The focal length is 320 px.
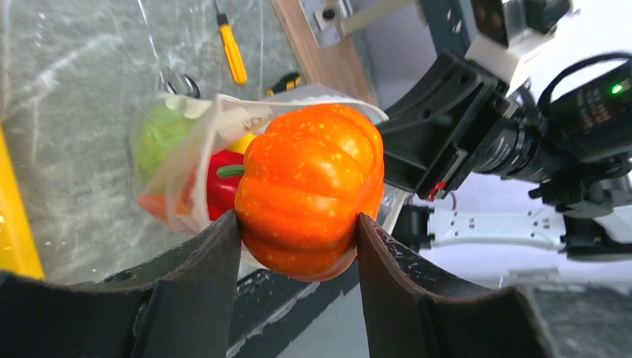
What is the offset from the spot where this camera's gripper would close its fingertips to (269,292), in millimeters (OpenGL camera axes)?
(-58, -139, -302)

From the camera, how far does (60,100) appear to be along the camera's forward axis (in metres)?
0.296

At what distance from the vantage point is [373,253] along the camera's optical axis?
0.346 ft

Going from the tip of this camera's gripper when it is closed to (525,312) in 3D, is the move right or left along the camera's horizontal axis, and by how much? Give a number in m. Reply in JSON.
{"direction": "right", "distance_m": 0.030}

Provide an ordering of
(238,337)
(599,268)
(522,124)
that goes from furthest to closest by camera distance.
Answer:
1. (599,268)
2. (238,337)
3. (522,124)

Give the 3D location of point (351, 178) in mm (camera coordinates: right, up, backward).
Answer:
(14, 1, -125)

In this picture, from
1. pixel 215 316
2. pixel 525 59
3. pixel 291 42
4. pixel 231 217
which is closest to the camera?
pixel 215 316

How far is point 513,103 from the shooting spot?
20.1 centimetres

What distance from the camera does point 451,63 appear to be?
0.229 m

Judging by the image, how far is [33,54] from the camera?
0.286m

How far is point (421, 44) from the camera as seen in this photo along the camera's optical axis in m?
0.776

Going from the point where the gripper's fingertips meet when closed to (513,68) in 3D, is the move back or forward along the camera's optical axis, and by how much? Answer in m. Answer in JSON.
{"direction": "forward", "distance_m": 0.062}

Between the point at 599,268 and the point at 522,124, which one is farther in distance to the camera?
the point at 599,268

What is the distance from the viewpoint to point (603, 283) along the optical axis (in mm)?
697

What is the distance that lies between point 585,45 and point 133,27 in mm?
772

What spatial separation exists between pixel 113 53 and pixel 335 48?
449 millimetres

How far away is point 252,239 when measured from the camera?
0.431 ft

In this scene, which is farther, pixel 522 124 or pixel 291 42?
pixel 291 42

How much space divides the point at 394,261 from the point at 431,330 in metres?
0.033

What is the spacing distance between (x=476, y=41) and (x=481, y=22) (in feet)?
0.046

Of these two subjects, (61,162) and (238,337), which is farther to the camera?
(238,337)

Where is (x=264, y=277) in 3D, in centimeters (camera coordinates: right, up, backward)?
(-7.1, -13.5, -45.2)

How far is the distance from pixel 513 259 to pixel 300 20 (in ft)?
2.472

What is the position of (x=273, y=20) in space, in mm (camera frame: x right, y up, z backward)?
(-72, 278, -555)

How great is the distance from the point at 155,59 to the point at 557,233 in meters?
0.603

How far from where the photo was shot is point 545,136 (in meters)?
0.252

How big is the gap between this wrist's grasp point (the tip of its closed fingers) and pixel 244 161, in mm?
38
